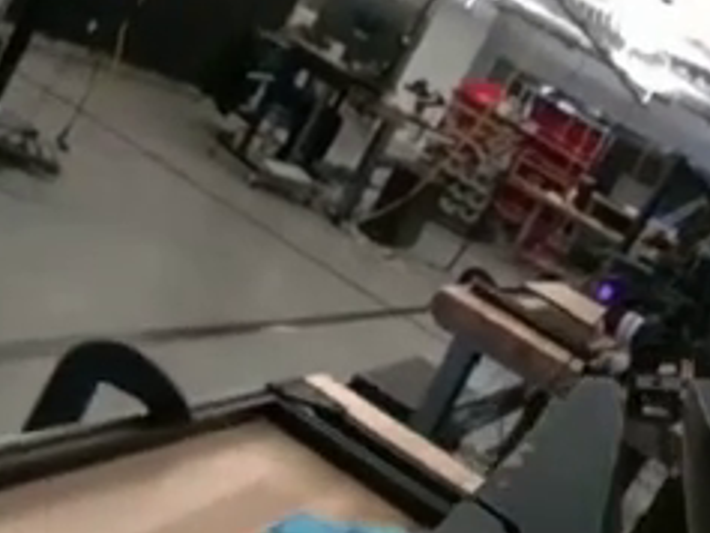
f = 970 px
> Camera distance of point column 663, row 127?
~5.207 m.
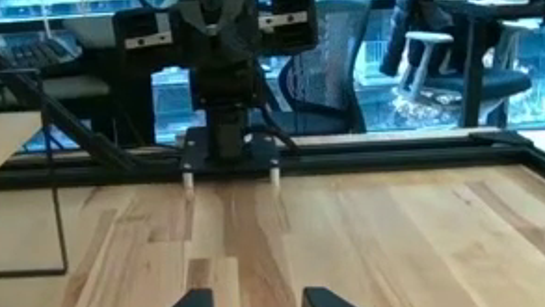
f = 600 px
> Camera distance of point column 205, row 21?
~0.572 m.
